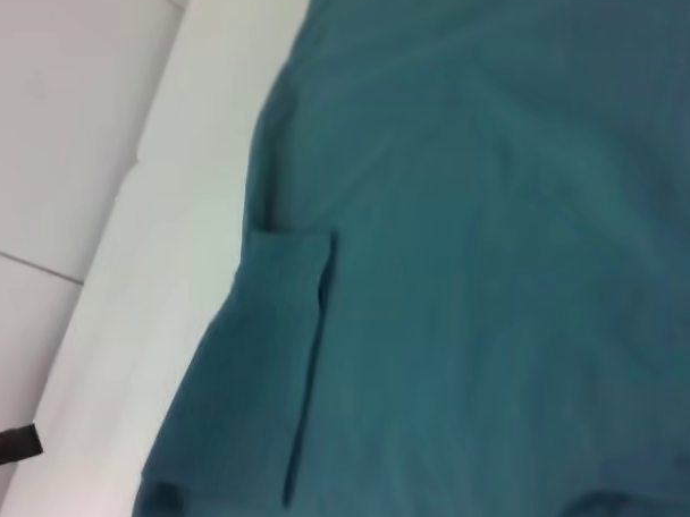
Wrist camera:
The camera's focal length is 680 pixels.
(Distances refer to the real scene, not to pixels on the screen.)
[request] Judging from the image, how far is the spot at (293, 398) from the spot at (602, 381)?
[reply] 20.8cm
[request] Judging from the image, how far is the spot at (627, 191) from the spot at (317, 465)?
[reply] 23.2cm
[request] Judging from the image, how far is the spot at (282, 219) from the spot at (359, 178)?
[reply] 8.6cm
